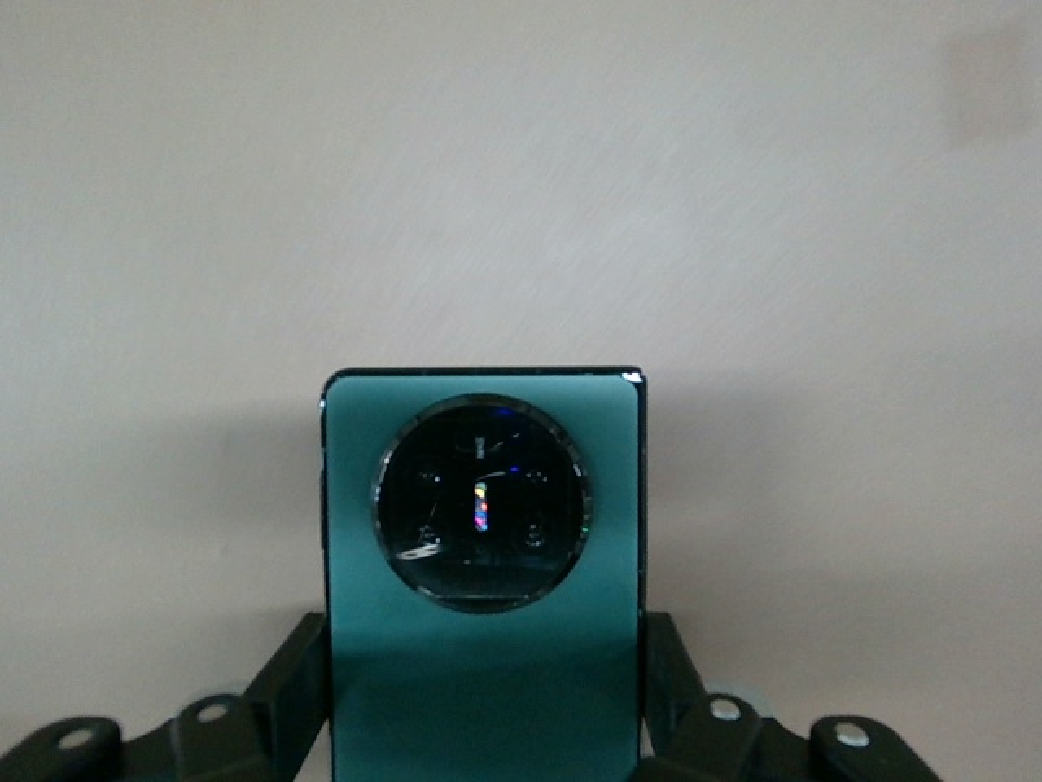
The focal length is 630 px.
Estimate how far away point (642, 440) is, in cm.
14.4
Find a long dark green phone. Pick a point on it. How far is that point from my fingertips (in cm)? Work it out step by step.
Where the fingertips would meet: pixel (486, 636), depth ~ 16.4 cm
Long dark green phone: pixel (482, 489), depth ~ 13.5 cm
Forward = object depth - fingertip depth = 13.5 - 16.4 = -2.9 cm
Right of the fingertips ~ 0.1 cm
Down from the fingertips ~ -4.3 cm
Distance = sqrt(forward**2 + right**2 + down**2) = sqrt((-2.9)**2 + 0.1**2 + (-4.3)**2) = 5.2 cm
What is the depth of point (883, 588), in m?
0.183
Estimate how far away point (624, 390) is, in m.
0.140
